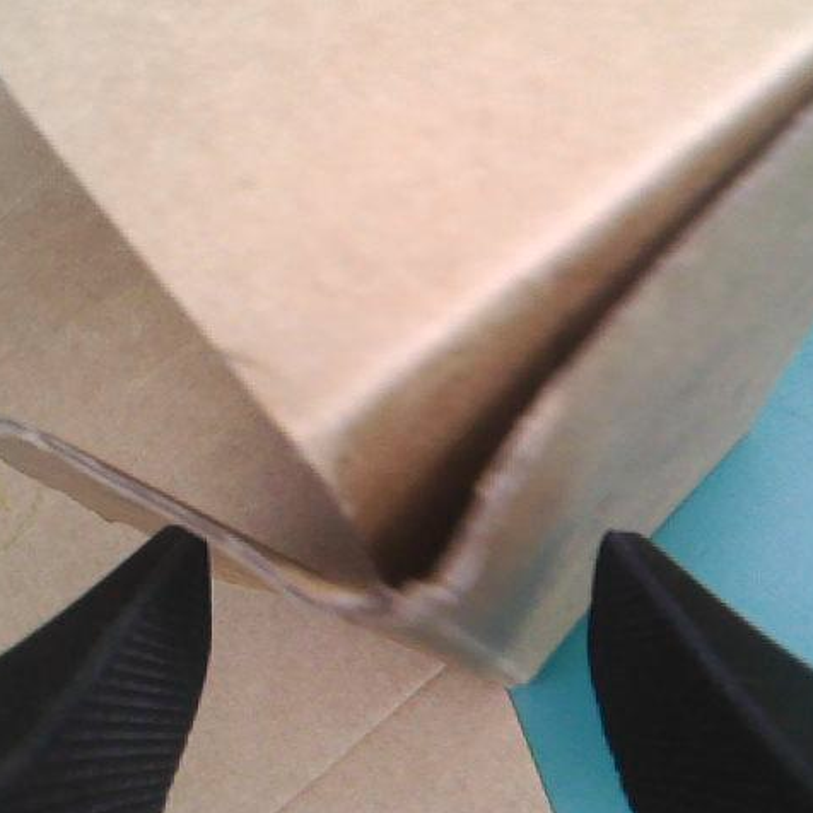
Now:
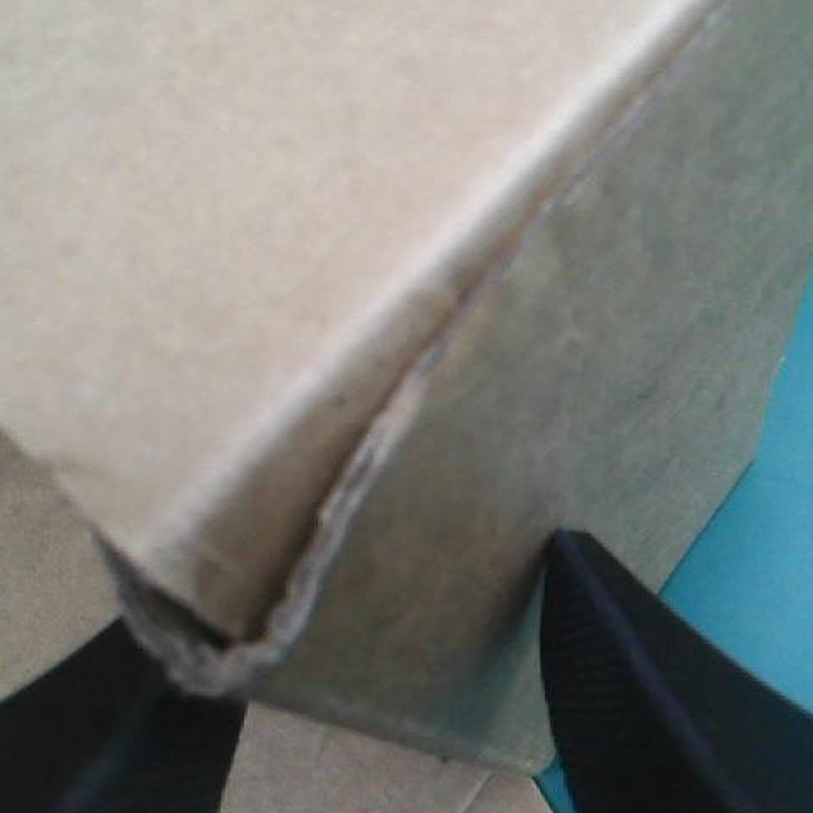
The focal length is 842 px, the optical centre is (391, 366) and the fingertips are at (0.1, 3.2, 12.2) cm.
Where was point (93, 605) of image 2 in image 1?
[136, 443]
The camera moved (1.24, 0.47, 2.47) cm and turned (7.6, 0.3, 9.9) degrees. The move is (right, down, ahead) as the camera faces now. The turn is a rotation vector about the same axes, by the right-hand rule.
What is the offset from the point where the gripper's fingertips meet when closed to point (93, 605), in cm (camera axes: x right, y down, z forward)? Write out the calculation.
Same point in image 1: (136, 443)
Lens distortion: small
Without the rotation = (136, 443) rotated by (-7.6, -0.3, -9.9) degrees = (152, 602)
Parallax in x = 152 − 93 = 59 px
Pixels from centre = 152 − 391 = -239 px
Depth = (focal length × move right − pixels from centre × move ahead) / parallax = (842 × 1.24 − (-239) × 2.47) / 59 = (1044.08 − (-590.33)) / 59 = 1634.41 / 59 = 27.7 cm
Right of the camera = (x − centre x) × depth / focal length = (93 − 391) × 27.7 / 842 = -9.8 cm
Down from the camera = (y − centre y) × depth / focal length = (605 − 366) × 27.7 / 842 = 7.9 cm
From the fingertips = (right, down, depth) − fingertips = (-9.8, 7.9, 27.7) − (0.1, 3.2, 12.2) = (-9.9, 4.7, 15.5) cm
Would the fingertips close on that exact spot? no
